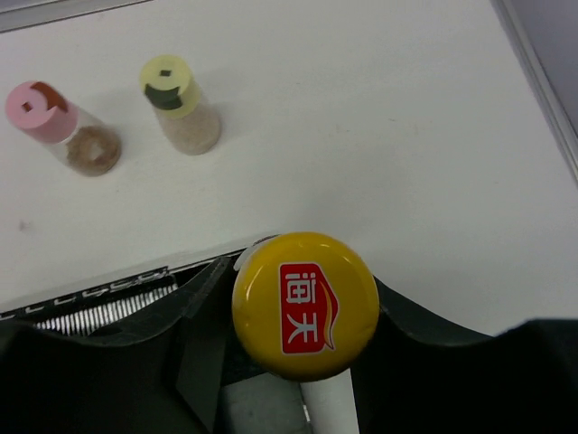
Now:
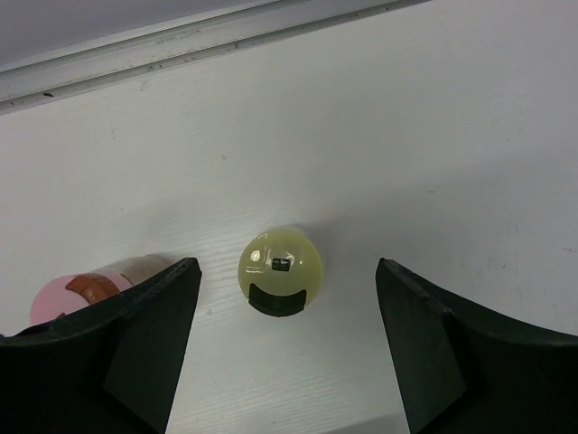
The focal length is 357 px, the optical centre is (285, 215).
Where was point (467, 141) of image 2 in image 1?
[323, 50]
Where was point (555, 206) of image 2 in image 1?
[384, 90]
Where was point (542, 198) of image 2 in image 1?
[375, 85]
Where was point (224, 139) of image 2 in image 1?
[155, 51]
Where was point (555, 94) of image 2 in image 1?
[384, 22]
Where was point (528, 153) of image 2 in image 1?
[366, 57]
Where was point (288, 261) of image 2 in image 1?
[169, 71]
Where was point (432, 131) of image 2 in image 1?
[299, 44]
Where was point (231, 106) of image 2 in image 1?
[161, 30]
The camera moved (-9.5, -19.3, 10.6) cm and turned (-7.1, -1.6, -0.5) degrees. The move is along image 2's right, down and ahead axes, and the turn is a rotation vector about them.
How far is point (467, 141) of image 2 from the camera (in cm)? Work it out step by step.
In image 1: (323, 50)
Lens distortion: small
Without the rotation = (323, 50) rotated by (7.1, 1.6, 0.5) degrees = (338, -8)
Parallax in y = -8 − 141 = -149 px
Pixels from centre = -8 − 215 = -223 px
Depth = (focal length × move down − pixels from centre × move ahead) / parallax = (357 × (-19.3) − (-223) × 10.6) / (-149) = (-6890.1 − (-2363.8)) / (-149) = -4526.3 / (-149) = 30.4 cm
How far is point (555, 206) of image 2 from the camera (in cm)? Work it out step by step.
In image 1: (384, 90)
Lens distortion: small
Without the rotation = (384, 90) rotated by (7.1, 1.6, 0.5) degrees = (402, 37)
Parallax in y = 37 − 206 = -169 px
Pixels from centre = 37 − 215 = -178 px
Depth = (focal length × move down − pixels from centre × move ahead) / parallax = (357 × (-19.3) − (-178) × 10.6) / (-169) = (-6890.1 − (-1886.8)) / (-169) = -5003.3 / (-169) = 29.6 cm
